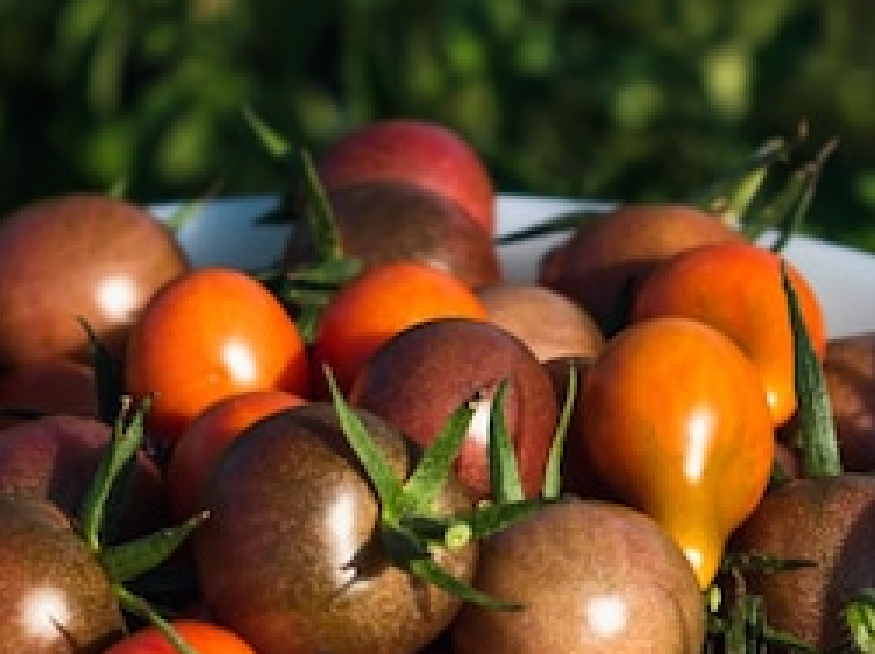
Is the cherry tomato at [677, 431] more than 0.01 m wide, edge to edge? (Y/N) Y
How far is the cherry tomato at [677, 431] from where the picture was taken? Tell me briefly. Depth: 0.509 m.
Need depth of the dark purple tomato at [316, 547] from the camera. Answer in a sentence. The dark purple tomato at [316, 547] sits about 0.493 m away.
